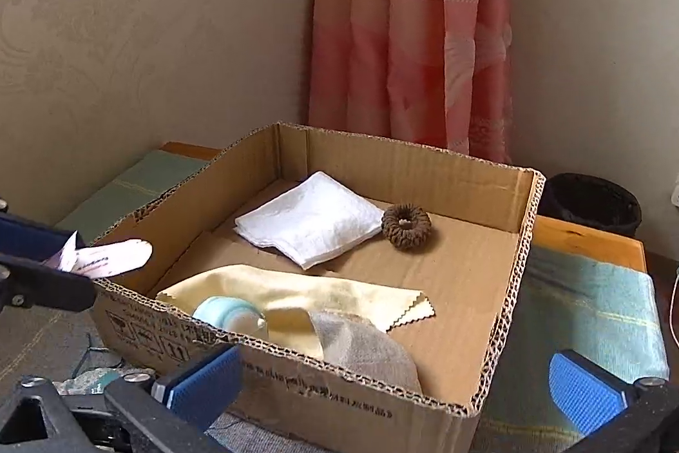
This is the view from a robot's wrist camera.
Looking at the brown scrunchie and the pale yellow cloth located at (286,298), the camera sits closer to the pale yellow cloth.
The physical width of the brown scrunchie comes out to 4 cm.
